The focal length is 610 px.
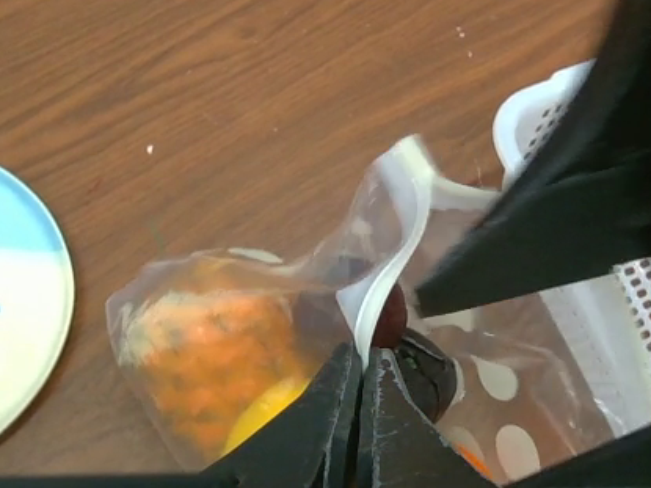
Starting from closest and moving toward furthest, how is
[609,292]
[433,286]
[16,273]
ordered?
[433,286], [609,292], [16,273]

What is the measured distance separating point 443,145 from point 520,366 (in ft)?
0.584

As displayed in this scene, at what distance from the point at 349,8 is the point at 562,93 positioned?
0.686 feet

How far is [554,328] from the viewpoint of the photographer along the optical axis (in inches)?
16.32

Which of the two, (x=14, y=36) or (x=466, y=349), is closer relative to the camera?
(x=466, y=349)

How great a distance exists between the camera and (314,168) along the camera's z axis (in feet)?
1.482

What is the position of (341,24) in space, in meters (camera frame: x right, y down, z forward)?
(0.014, -0.178, 0.500)

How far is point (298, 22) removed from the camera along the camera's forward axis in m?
0.496

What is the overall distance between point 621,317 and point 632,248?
0.182 meters

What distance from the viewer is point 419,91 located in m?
0.487

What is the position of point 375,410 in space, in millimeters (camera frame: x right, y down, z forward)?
(8, 27, 100)

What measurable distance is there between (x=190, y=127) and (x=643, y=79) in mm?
365

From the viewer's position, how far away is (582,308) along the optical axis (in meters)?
0.336

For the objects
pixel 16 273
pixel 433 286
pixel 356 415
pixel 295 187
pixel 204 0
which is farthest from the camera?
pixel 204 0

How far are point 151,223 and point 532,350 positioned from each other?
0.274m

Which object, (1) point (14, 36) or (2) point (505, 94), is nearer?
(1) point (14, 36)

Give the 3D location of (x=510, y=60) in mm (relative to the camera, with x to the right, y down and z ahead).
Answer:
(158, -157, 510)

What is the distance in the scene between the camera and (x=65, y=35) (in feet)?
1.528

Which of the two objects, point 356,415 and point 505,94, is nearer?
point 356,415

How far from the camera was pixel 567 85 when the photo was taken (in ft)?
1.233

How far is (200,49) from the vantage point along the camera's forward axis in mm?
475

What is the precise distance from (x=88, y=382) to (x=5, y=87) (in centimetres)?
21.4

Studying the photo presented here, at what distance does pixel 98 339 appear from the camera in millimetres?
392
